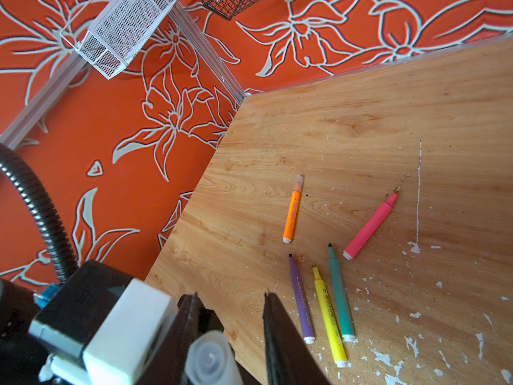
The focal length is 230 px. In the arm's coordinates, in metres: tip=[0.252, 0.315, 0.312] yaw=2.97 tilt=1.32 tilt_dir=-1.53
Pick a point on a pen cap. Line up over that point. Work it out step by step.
Pen cap: at (211, 365)
Going straight down, the gripper lands at: (392, 373)
Offset right in the image ≈ 0.002 m
Offset up in the image ≈ -0.020 m (measured parallel to the ground, though from here the point appears above the landing spot)
Image right, in the arm's axes = (cos(yaw), sin(yaw)) = (cos(2.97), sin(2.97)) = (-0.985, 0.171)
Image up, in the arm's axes = (-sin(yaw), cos(yaw)) = (-0.171, -0.985)
Move = offset right × image right + offset up × image up = 0.002 × (-0.985, 0.171) + (-0.020) × (-0.171, -0.985) = (0.001, 0.020) m
Target = tip + move = (0.252, 0.315) + (0.001, 0.020) = (0.253, 0.335) m
Length of the move = √(0.001² + 0.020²) = 0.02002 m
Already lined up (within 0.02 m)? 0.02002 ≥ 0.02, so no
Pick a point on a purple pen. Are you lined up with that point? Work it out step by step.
Purple pen: at (298, 289)
Going straight down, the gripper lands at: (392, 373)
Offset right in the image ≈ -0.087 m
Offset up in the image ≈ 0.102 m
Image right, in the arm's axes = (cos(yaw), sin(yaw)) = (cos(2.97), sin(2.97)) = (-0.985, 0.171)
Image up, in the arm's axes = (-sin(yaw), cos(yaw)) = (-0.171, -0.985)
Move = offset right × image right + offset up × image up = -0.087 × (-0.985, 0.171) + 0.102 × (-0.171, -0.985) = (0.068, -0.115) m
Target = tip + move = (0.252, 0.315) + (0.068, -0.115) = (0.320, 0.200) m
Length of the move = √(0.068² + (-0.115)²) = 0.134 m
Lined up (within 0.02 m)? 0.134 ≥ 0.02, so no
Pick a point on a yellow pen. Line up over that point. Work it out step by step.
Yellow pen: at (339, 356)
Going straight down, the gripper lands at: (392, 373)
Offset right in the image ≈ -0.051 m
Offset up in the image ≈ 0.019 m
Image right, in the arm's axes = (cos(yaw), sin(yaw)) = (cos(2.97), sin(2.97)) = (-0.985, 0.171)
Image up, in the arm's axes = (-sin(yaw), cos(yaw)) = (-0.171, -0.985)
Move = offset right × image right + offset up × image up = -0.051 × (-0.985, 0.171) + 0.019 × (-0.171, -0.985) = (0.047, -0.027) m
Target = tip + move = (0.252, 0.315) + (0.047, -0.027) = (0.299, 0.288) m
Length of the move = √(0.047² + (-0.027)²) = 0.054 m
Already lined up (within 0.02 m)? 0.054 ≥ 0.02, so no
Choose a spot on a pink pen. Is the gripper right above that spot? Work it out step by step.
Pink pen: at (364, 235)
Going straight down, the gripper lands at: (392, 373)
Offset right in the image ≈ 0.033 m (measured parallel to the ground, though from here the point appears left of the landing spot)
Offset up in the image ≈ 0.148 m
Image right, in the arm's axes = (cos(yaw), sin(yaw)) = (cos(2.97), sin(2.97)) = (-0.985, 0.171)
Image up, in the arm's axes = (-sin(yaw), cos(yaw)) = (-0.171, -0.985)
Move = offset right × image right + offset up × image up = 0.033 × (-0.985, 0.171) + 0.148 × (-0.171, -0.985) = (-0.058, -0.140) m
Target = tip + move = (0.252, 0.315) + (-0.058, -0.140) = (0.194, 0.175) m
Length of the move = √((-0.058)² + (-0.140)²) = 0.152 m
Lined up (within 0.02 m)? 0.152 ≥ 0.02, so no
